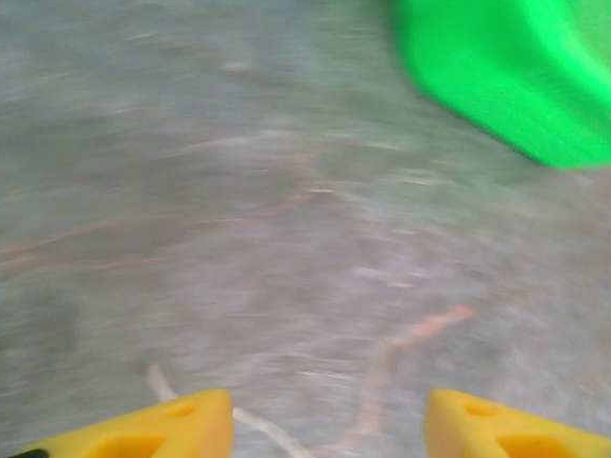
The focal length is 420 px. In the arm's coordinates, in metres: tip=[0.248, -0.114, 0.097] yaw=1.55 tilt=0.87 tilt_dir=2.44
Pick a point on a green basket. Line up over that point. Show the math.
Green basket: at (562, 77)
Going straight down, the gripper lands at: (195, 378)
Error right in the image ≈ 0.135 m
Error up in the image ≈ 0.132 m
Image right, in the arm's axes = (cos(yaw), sin(yaw)) = (cos(1.55), sin(1.55)) = (0.021, 1.000)
Image up, in the arm's axes = (-sin(yaw), cos(yaw)) = (-1.000, 0.021)
Move = error right × image right + error up × image up = 0.135 × (0.021, 1.000) + 0.132 × (-1.000, 0.021) = (-0.129, 0.138) m
Goal = tip + move = (0.248, -0.114) + (-0.129, 0.138) = (0.119, 0.024) m
Length of the move = √((-0.129)² + 0.138²) = 0.189 m
Already lined up (within 0.02 m)? 0.189 ≥ 0.02, so no
